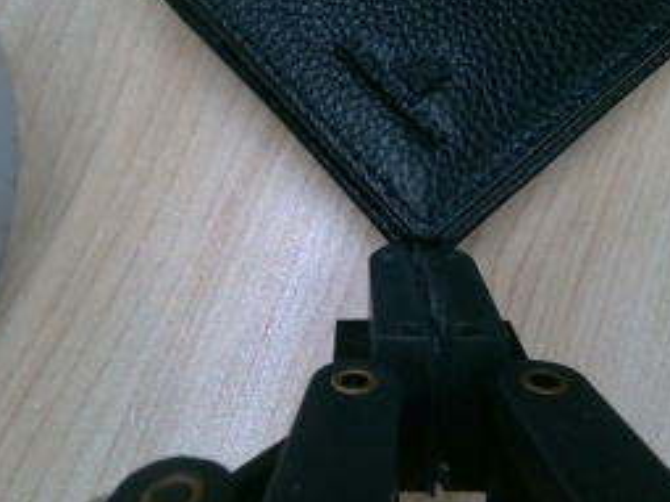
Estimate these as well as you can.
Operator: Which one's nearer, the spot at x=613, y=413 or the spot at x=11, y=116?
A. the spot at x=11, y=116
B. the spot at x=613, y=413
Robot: B.
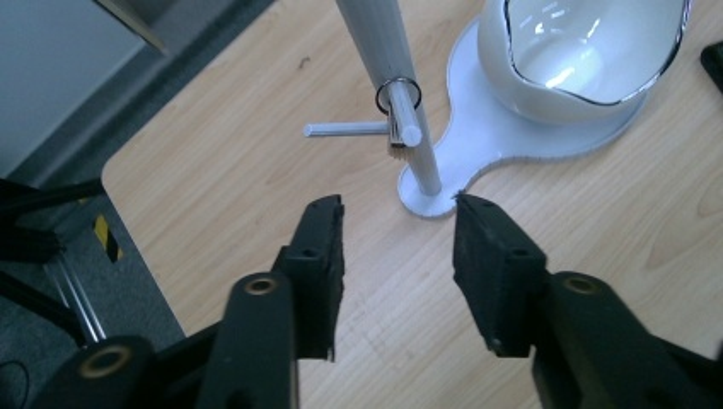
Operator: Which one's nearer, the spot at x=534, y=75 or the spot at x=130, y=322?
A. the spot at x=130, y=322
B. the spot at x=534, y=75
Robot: B.
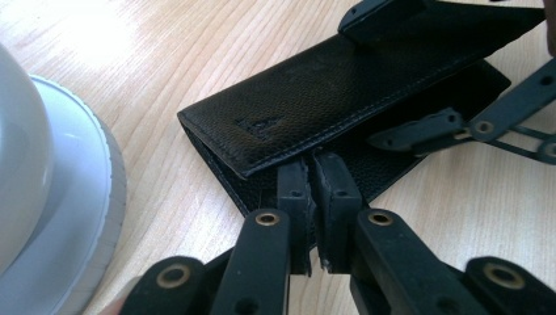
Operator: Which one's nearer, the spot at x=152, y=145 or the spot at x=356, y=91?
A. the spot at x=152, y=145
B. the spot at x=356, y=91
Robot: B.
